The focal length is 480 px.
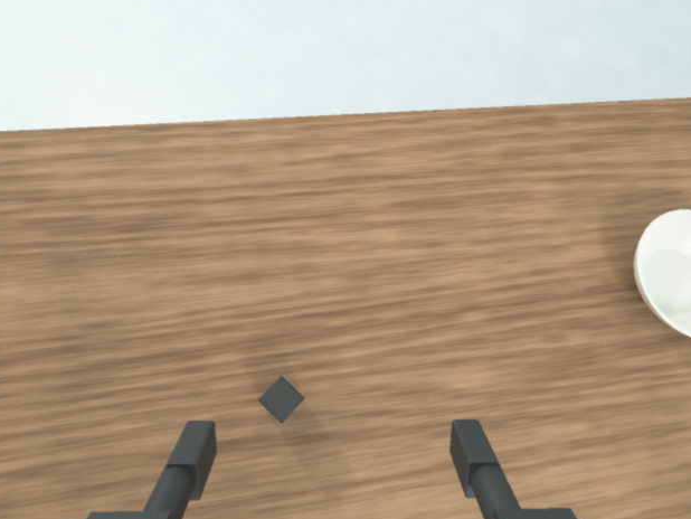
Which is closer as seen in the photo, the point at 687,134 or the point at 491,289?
the point at 491,289

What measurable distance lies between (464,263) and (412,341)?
0.276ft

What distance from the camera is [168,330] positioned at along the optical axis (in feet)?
1.23

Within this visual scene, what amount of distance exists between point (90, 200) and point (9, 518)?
0.23m

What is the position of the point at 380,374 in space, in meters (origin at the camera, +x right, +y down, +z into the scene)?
(0.028, 0.092, 0.387)

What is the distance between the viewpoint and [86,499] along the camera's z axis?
13.31 inches

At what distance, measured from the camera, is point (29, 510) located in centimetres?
33.2

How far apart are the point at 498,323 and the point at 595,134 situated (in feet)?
0.73

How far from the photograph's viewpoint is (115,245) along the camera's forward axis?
387 mm

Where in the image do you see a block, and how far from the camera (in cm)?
[281,399], 33.9 cm

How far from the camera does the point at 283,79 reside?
1141 millimetres

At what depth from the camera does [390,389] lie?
0.38 m

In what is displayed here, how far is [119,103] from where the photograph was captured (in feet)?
3.52

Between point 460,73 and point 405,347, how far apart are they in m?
1.01

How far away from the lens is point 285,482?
1.171ft

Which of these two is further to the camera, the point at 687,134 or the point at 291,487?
the point at 687,134

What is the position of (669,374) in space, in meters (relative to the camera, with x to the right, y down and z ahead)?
(0.280, 0.099, 0.418)

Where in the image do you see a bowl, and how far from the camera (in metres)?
(674, 270), 0.441 metres

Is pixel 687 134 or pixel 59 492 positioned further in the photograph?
pixel 687 134
